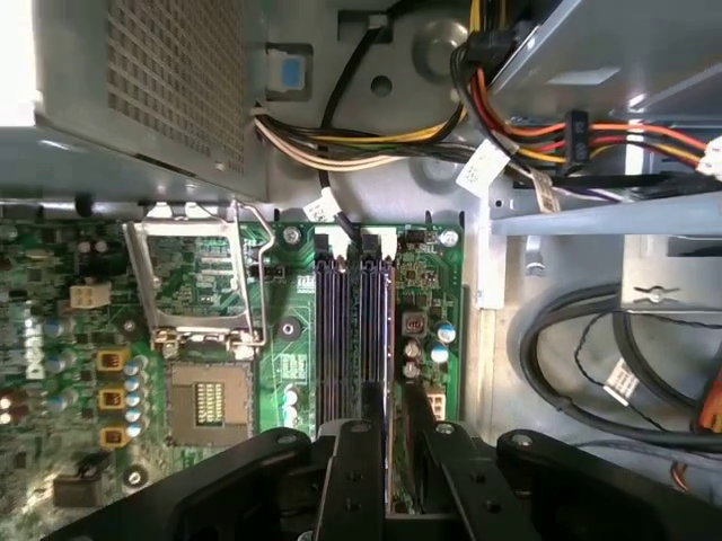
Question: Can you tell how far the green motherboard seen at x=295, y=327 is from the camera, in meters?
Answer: approximately 0.21 meters

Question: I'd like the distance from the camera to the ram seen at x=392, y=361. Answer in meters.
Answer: approximately 0.20 meters

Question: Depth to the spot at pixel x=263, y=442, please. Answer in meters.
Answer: approximately 0.11 meters

